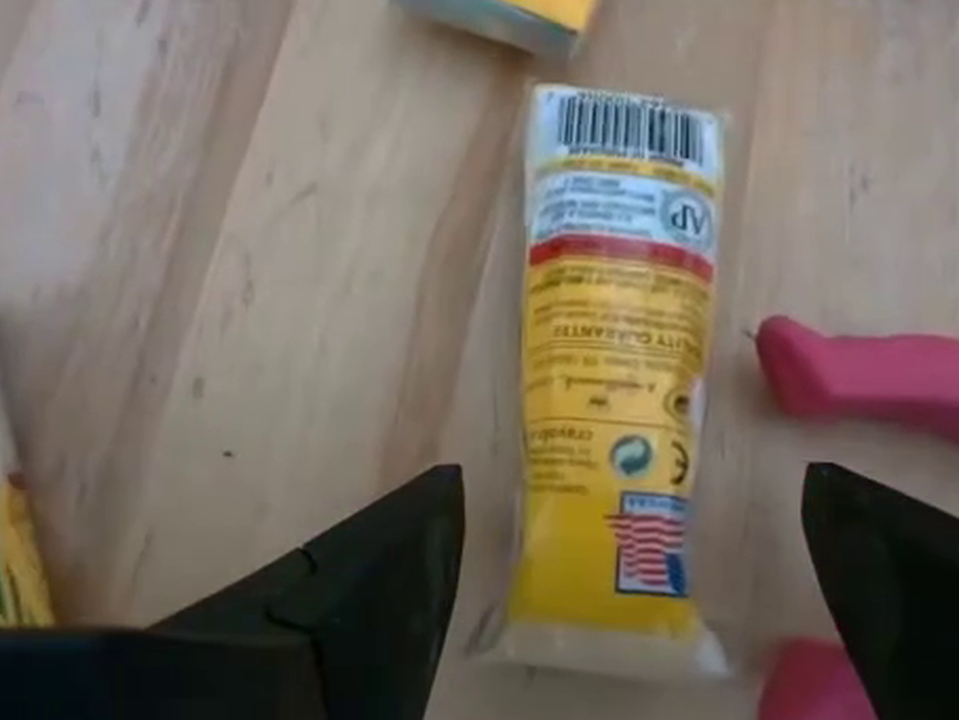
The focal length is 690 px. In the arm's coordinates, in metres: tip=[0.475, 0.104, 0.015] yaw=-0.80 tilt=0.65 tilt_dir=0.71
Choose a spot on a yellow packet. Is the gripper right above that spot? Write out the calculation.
Yellow packet: pixel (611, 391)
Spot straight below the gripper: (634, 492)
Error right in the picture ≈ -0.006 m
Error up in the picture ≈ 0.011 m
Picture right, in the arm's axes = (cos(yaw), sin(yaw)) = (cos(-0.80), sin(-0.80)) = (0.697, -0.717)
Picture up, in the arm's axes = (-sin(yaw), cos(yaw)) = (0.717, 0.697)
Move = error right * picture right + error up * picture up = -0.006 * (0.697, -0.717) + 0.011 * (0.717, 0.697) = (0.004, 0.012) m
Goal = tip + move = (0.475, 0.104) + (0.004, 0.012) = (0.479, 0.116) m
Distance to move = sqrt(0.004^2 + 0.012^2) = 0.013 m
Lined up (within 0.02 m)? 0.013 < 0.02, so yes
